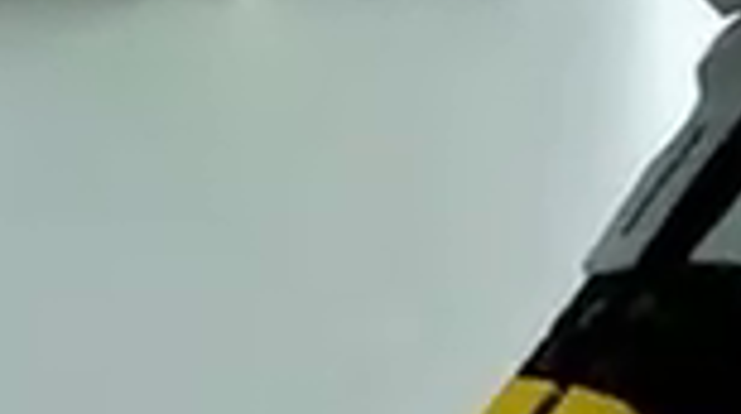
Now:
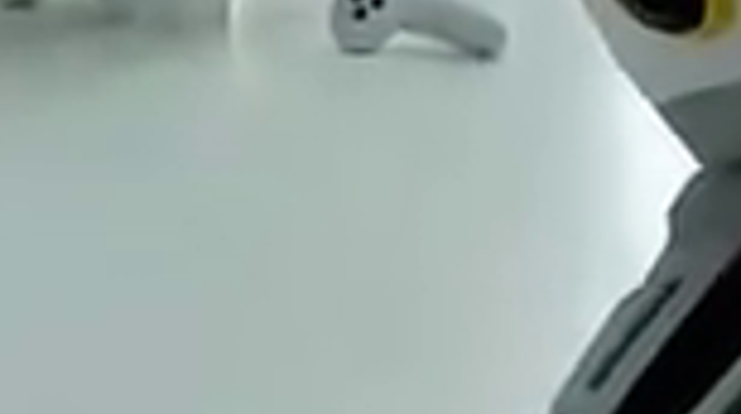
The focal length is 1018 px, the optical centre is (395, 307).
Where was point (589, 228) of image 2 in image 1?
[611, 122]
